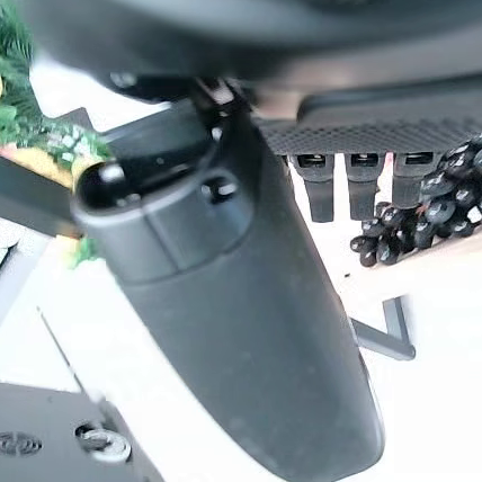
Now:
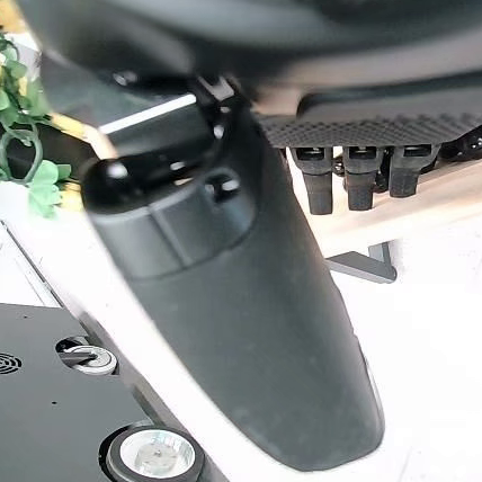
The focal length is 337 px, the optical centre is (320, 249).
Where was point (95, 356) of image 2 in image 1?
[110, 443]
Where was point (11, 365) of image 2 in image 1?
[32, 446]
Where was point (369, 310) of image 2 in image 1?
[390, 388]
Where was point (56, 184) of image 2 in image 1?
hidden
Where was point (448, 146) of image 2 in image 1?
[438, 226]
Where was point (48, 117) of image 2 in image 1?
hidden
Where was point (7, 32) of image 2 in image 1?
hidden
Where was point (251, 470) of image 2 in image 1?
out of view
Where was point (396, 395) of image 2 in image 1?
out of view
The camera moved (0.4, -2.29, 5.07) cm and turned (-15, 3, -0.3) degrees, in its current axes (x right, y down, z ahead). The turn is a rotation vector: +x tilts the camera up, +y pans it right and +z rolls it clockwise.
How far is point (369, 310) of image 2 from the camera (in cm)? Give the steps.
Same point in image 1: (390, 388)
Lens distortion: small
With the camera's turn undone = (390, 388) rotated by (15, -3, 0.3) degrees = (367, 292)
Parallax in y = 292 - 310 = -18 px
Pixels from centre = 292 - 249 = 43 px
Depth = (focal length * move down - pixels from centre * move ahead) / parallax = (337 * (-2.29) - 43 * 5.07) / (-18) = (-771.73 - 218.01) / (-18) = -989.74 / (-18) = 55.0 cm
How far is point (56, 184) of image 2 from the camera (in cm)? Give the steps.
Same point in image 1: hidden, so can't triangulate
Depth: about 18.8 cm
